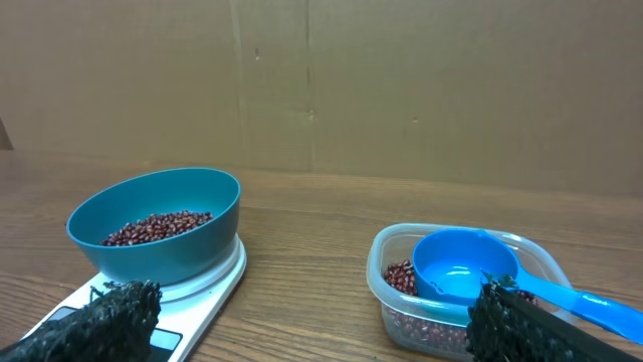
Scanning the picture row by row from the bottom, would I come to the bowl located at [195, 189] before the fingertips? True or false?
false
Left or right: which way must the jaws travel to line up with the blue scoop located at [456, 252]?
right
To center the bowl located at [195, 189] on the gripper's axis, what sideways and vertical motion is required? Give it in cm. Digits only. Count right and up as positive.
(-16.1, -11.4)
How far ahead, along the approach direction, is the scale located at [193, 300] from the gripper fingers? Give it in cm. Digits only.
16.8
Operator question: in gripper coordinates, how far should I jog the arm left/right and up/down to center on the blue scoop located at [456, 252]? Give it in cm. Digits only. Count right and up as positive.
(13.7, -13.2)
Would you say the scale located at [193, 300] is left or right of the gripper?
left
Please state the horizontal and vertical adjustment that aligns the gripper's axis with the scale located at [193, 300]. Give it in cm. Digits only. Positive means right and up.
(-12.5, -16.9)
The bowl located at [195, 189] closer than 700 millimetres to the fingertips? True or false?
true
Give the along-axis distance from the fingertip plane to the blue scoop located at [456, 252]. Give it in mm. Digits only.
196
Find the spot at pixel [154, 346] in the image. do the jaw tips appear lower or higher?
higher
